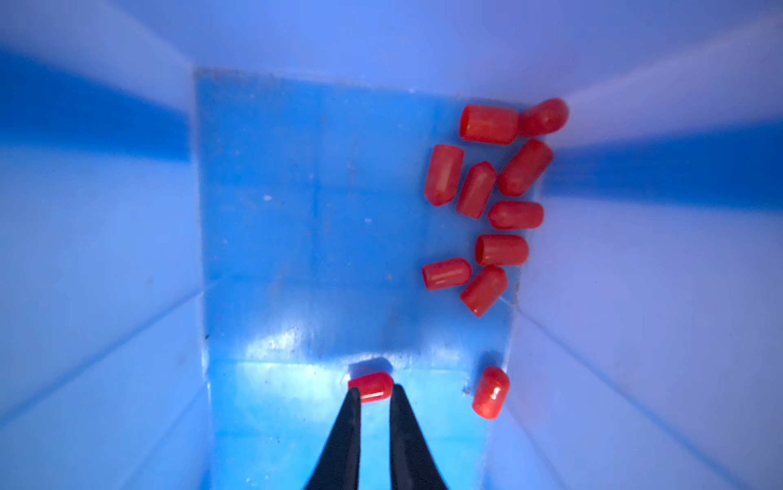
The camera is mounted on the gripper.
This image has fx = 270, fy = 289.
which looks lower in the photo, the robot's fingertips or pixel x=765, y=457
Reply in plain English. Pixel x=765, y=457 is lower in the photo.
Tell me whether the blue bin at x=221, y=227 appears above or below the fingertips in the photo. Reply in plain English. In the photo, the blue bin at x=221, y=227 is above the fingertips.
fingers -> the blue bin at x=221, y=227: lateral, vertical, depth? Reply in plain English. For the tool tip to get to the blue bin, move it 5.9 centimeters to the left, 4.7 centimeters up and 3.1 centimeters forward.
